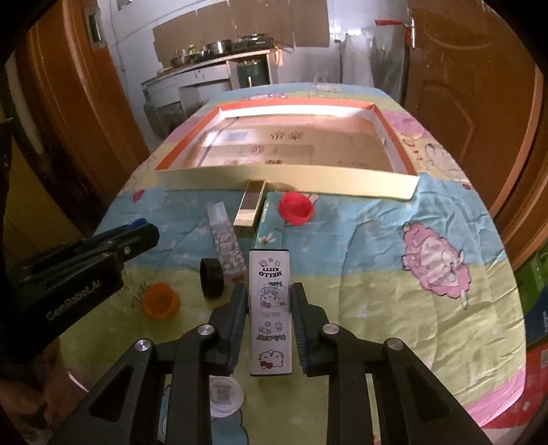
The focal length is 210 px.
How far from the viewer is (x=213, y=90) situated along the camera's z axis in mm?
1627

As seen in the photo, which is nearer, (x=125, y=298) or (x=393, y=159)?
(x=125, y=298)

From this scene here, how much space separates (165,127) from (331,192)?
87.57 inches

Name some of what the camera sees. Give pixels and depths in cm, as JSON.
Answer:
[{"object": "gold box", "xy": [250, 205], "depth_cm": 18.8}, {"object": "white Hello Kitty box", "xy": [270, 328], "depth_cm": 10.9}, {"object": "black cap", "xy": [211, 278], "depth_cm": 13.8}, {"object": "tray", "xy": [291, 178], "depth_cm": 20.0}, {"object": "floral tube", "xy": [226, 244], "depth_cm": 16.2}, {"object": "white lid", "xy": [224, 395], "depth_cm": 10.8}]

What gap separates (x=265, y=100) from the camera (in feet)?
1.101

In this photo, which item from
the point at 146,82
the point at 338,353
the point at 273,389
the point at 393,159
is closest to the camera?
the point at 338,353

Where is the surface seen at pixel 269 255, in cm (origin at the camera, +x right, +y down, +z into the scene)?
(0.0, 1.3, 12.9)

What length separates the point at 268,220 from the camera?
0.182 meters

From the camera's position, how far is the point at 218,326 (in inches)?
3.13

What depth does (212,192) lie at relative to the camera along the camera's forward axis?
23.1cm

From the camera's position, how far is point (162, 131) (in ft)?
6.035

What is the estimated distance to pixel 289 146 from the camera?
0.866 ft

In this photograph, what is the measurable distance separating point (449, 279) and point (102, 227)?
15.91 inches

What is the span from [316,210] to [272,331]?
0.120 m

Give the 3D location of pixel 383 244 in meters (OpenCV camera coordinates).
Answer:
(0.096, 0.008, 0.161)

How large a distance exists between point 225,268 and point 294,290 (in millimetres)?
59

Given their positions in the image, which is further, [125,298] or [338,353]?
[125,298]

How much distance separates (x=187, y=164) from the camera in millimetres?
276
